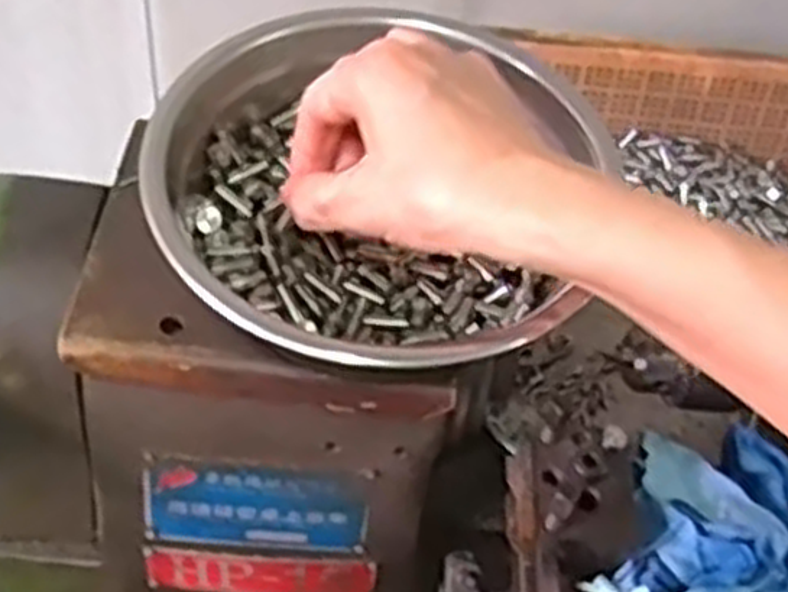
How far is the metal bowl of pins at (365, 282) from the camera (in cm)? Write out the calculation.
Opposite edges: (138, 177), (622, 177)
Physical size ≈ 18.6 cm
Apparent size = 622 - 138 = 484 px
Focal length ≈ 1080 px
Depth = focal length * physical size / apparent size = 1080 * 18.6 / 484 = 41.5 cm
